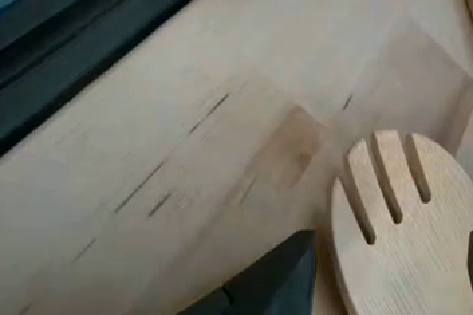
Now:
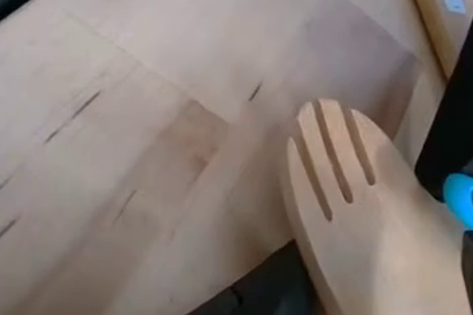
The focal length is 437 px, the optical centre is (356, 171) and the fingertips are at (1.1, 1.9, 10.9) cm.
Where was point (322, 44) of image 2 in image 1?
[399, 63]
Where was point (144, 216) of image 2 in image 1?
[261, 199]
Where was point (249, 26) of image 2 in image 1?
[342, 43]
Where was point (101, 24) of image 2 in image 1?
[229, 36]
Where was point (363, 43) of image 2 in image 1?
[431, 64]
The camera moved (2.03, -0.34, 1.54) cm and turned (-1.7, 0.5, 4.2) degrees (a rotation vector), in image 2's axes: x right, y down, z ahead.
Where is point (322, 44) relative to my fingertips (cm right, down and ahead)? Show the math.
In image 1: (399, 63)
Lens distortion: small
With the camera's turn undone = (399, 63) rotated by (1.7, -0.5, -4.2) degrees = (387, 46)
Shift in x = 387 − 322 = 65 px
Pixels from centre = 387 − 356 = 31 px
Depth = (focal length × move right − pixels from centre × move ahead) ÷ shift = (437 × 2.03 − 31 × 1.54) ÷ 65 = (887.11 − 47.74) ÷ 65 = 839.37 ÷ 65 = 12.9 cm
Right of the camera = (x − centre x) × depth ÷ focal length = (322 − 356) × 12.9 ÷ 437 = -1.0 cm
Down from the camera = (y − centre y) × depth ÷ focal length = (44 − 171) × 12.9 ÷ 437 = -3.7 cm
From the fingertips = (right, down, depth) − fingertips = (-1.0, -3.7, 12.9) − (1.1, 1.9, 10.9) = (-2.1, -5.6, 2.0) cm
Would closing now pinch that exact spot? no
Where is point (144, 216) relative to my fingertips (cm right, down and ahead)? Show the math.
In image 1: (261, 199)
Lens distortion: small
With the camera's turn undone = (261, 199) rotated by (1.7, -0.5, -4.2) degrees = (259, 193)
Shift in x = 259 − 144 = 115 px
Pixels from centre = 259 − 356 = -97 px
Depth = (focal length × move right − pixels from centre × move ahead) ÷ shift = (437 × 2.03 − (-97) × 1.54) ÷ 115 = (887.11 − (-149.38)) ÷ 115 = 1036.49 ÷ 115 = 9.0 cm
Right of the camera = (x − centre x) × depth ÷ focal length = (144 − 356) × 9.0 ÷ 437 = -4.4 cm
Down from the camera = (y − centre y) × depth ÷ focal length = (216 − 171) × 9.0 ÷ 437 = 0.9 cm
From the fingertips = (right, down, depth) − fingertips = (-4.4, 0.9, 9.0) − (1.1, 1.9, 10.9) = (-5.5, -1.0, -1.9) cm
Would closing now pinch that exact spot? no
